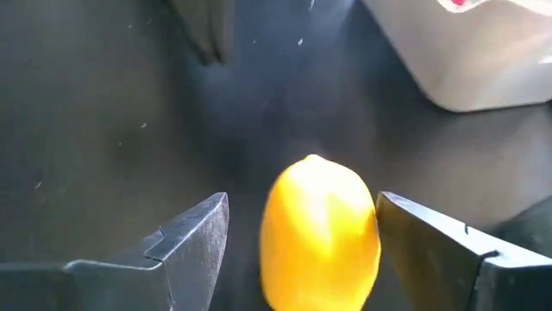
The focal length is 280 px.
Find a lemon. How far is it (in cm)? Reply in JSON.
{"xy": [321, 246], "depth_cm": 9.7}
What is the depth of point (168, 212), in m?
0.143
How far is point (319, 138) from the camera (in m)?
0.181
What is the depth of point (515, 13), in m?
0.144
